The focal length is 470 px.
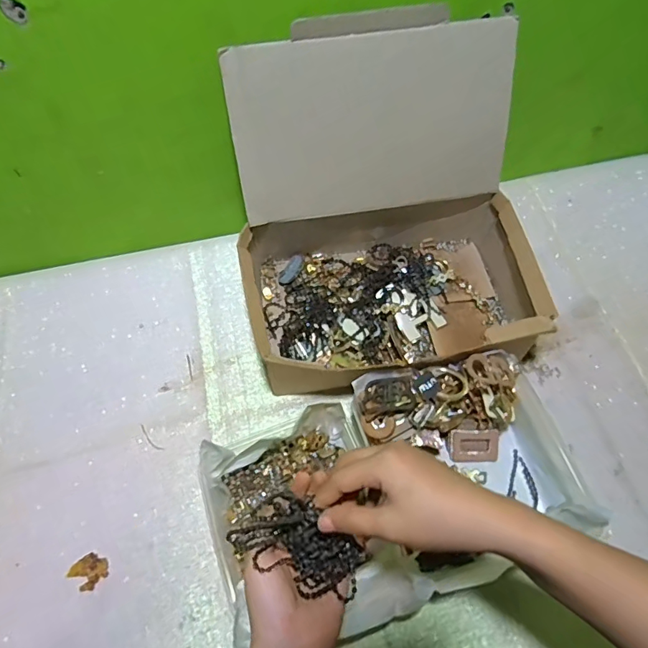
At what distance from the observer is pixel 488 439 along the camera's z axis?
0.53 meters

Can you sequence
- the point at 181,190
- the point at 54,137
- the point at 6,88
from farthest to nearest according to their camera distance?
the point at 181,190
the point at 54,137
the point at 6,88

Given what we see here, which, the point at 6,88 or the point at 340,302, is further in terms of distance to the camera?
the point at 340,302

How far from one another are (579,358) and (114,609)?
59.4 cm

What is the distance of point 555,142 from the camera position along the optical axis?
28.27 inches

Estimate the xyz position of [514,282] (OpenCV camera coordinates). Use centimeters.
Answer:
(23.6, -5.2, 58.8)

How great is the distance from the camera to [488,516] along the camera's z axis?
300mm

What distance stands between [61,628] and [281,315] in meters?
0.40

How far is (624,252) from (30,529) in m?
0.82

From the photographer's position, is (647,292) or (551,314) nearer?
(551,314)

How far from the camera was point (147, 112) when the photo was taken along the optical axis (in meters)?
0.50

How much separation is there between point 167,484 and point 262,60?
0.47m

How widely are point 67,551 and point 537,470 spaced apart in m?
0.52

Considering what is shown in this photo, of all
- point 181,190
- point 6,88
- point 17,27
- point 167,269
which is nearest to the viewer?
point 17,27

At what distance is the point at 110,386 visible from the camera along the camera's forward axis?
59.1cm

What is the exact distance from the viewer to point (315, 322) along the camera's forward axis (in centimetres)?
58.4

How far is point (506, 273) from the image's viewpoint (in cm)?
60.5

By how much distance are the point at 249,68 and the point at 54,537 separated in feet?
1.78

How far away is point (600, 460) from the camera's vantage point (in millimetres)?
538

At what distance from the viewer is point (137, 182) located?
0.57m

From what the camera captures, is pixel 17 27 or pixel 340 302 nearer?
pixel 17 27

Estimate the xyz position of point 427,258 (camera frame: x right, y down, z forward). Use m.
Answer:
(0.142, -0.091, 0.650)

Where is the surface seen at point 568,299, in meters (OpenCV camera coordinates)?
(0.327, -0.033, 0.634)
